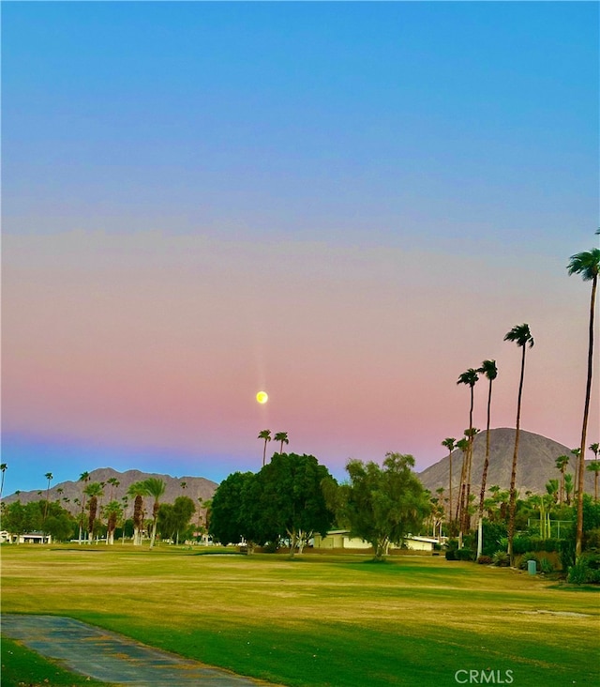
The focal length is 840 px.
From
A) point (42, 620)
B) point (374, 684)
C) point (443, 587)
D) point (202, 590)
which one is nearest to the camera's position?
point (374, 684)

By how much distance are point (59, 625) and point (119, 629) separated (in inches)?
94.5

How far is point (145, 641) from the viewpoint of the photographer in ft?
77.8

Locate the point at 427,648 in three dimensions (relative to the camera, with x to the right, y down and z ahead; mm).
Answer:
(3574, 8523, 23391)

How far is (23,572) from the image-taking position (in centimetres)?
6253

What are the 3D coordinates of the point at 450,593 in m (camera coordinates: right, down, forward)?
(8.57, 14.24, 47.72)

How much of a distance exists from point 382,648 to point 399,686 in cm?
559

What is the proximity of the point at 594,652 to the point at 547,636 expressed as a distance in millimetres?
3329

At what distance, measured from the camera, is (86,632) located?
84.4 feet

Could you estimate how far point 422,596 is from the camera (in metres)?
44.6

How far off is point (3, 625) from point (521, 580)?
46.9m

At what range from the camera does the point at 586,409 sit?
66250 millimetres

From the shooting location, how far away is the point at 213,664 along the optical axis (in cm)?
2008

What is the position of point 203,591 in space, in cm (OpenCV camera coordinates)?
(-507, 1307, 4416)

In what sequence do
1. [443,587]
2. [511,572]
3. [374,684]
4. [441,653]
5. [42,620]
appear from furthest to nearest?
[511,572] → [443,587] → [42,620] → [441,653] → [374,684]

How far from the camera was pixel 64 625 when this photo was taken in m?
27.5

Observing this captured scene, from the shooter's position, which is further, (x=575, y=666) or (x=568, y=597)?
(x=568, y=597)

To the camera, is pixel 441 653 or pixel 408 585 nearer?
pixel 441 653

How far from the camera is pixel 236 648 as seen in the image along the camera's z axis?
22484mm

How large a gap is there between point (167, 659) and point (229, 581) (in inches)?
1362

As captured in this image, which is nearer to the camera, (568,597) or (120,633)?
(120,633)

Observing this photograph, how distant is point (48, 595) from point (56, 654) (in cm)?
2062

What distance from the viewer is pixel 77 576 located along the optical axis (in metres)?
57.5
